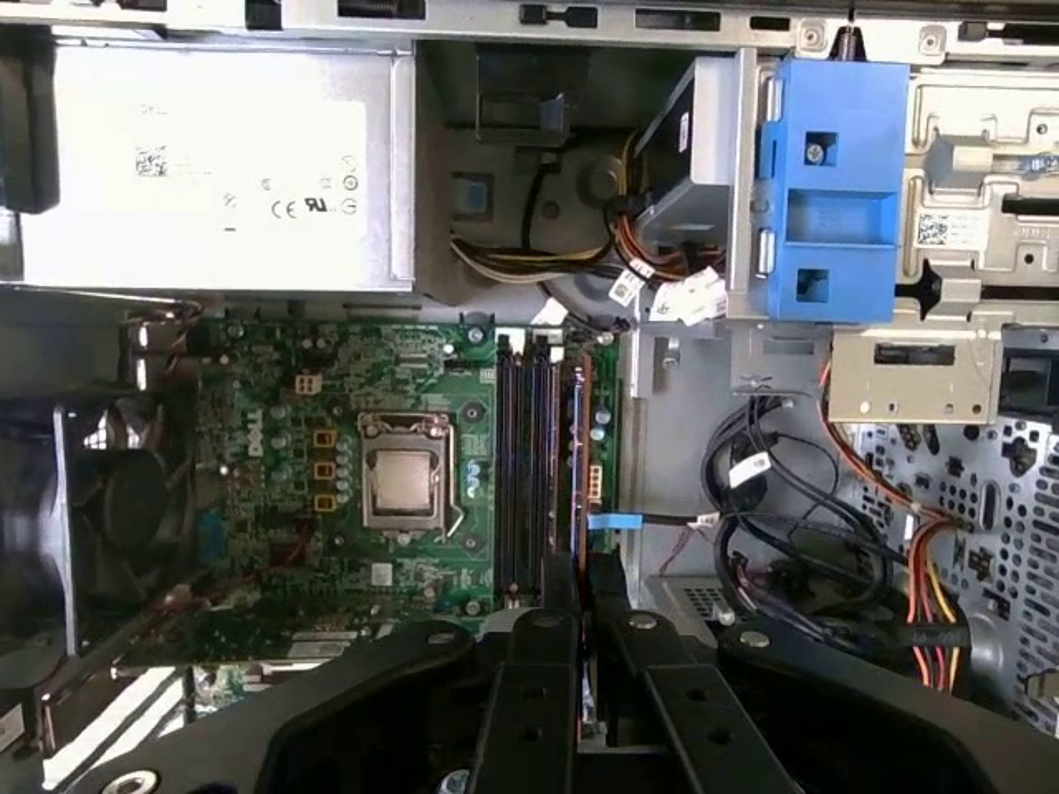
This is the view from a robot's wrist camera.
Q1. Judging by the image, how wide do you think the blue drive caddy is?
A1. 1.8 inches

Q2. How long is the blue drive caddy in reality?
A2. 3.2 inches

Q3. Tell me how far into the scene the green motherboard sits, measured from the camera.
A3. 14.5 inches

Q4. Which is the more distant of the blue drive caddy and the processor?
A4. the processor

